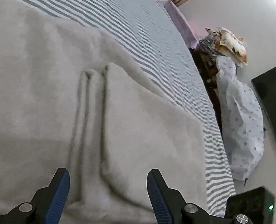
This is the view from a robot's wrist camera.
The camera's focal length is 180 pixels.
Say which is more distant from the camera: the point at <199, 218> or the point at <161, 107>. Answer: Ranking the point at <199, 218> and the point at <161, 107> by depth, the farther comes out as the point at <161, 107>.
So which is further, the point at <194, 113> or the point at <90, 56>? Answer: In this photo, of the point at <194, 113> and the point at <90, 56>, the more distant one is the point at <194, 113>.
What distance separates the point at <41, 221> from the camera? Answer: The range from the camera to the point at <41, 221> is 6.0 cm.
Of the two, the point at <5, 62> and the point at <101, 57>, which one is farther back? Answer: Comparing how far the point at <5, 62> and the point at <101, 57> are from the camera, the farther is the point at <101, 57>.
